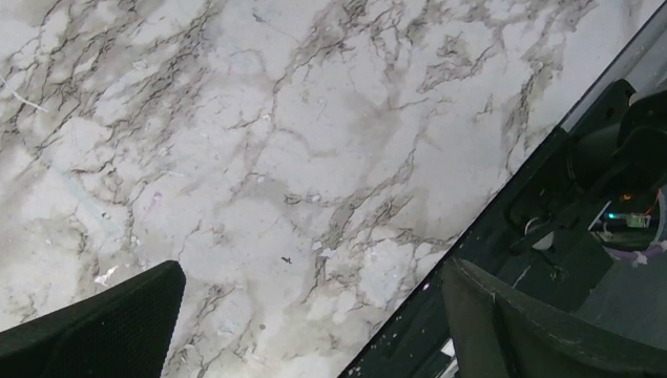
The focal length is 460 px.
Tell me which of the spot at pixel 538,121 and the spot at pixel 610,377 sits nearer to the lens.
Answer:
spot at pixel 610,377
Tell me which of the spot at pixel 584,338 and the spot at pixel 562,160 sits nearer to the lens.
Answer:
spot at pixel 584,338
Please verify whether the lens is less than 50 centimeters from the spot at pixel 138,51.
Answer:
Yes.
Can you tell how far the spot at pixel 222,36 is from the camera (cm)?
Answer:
36.4
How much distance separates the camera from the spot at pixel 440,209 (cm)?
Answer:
39.0
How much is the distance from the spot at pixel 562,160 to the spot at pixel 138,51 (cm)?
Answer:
37.5
